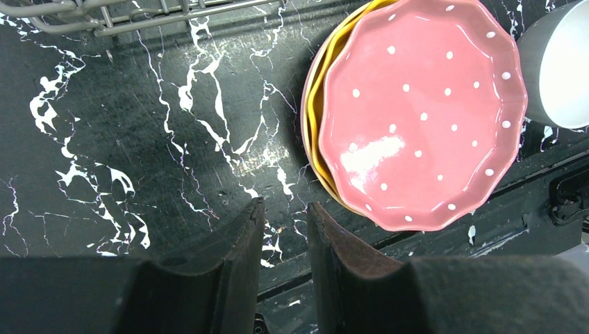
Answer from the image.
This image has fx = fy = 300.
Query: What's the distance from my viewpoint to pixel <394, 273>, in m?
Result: 0.039 metres
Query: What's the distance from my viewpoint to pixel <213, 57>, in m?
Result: 0.252 metres
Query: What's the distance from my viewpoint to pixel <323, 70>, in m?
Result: 0.225 metres
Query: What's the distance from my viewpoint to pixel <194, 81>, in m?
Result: 0.252 metres
